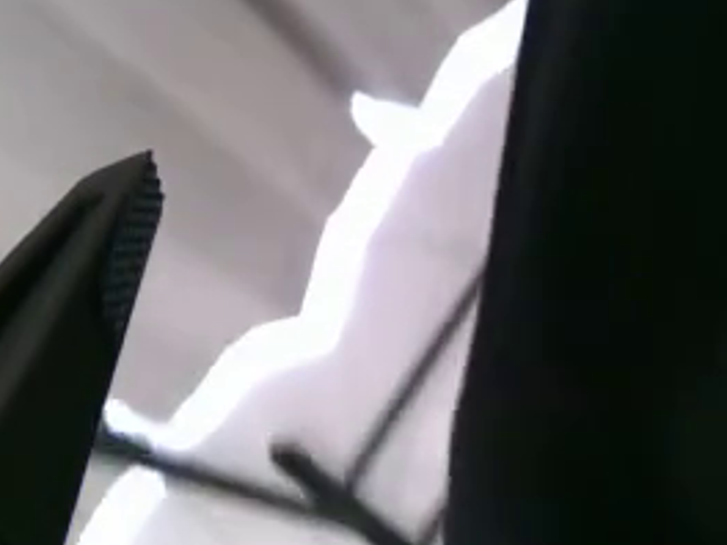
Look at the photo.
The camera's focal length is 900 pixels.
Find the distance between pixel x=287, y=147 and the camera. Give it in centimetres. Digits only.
118.3
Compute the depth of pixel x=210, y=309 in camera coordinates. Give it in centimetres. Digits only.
118.1
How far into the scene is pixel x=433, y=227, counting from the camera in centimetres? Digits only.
128.3
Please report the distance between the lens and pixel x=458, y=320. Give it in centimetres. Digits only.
120.0
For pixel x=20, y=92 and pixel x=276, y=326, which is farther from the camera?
pixel x=276, y=326
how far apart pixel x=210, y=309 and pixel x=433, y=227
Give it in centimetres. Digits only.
33.4
